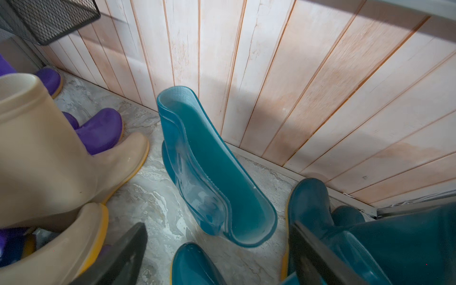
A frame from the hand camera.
### would sliding the dark teal rain boot located at <193, 270> to the right take it further from the gripper?
No.

### The dark teal rain boot located at <193, 270> is where the purple rain boot located at <100, 133> has to end up. Which way does it move, left or right?
Right.

### From the camera's point of view, does the dark teal rain boot located at <193, 270> need to move closer or farther to get to the purple rain boot located at <100, 133>?
Farther.

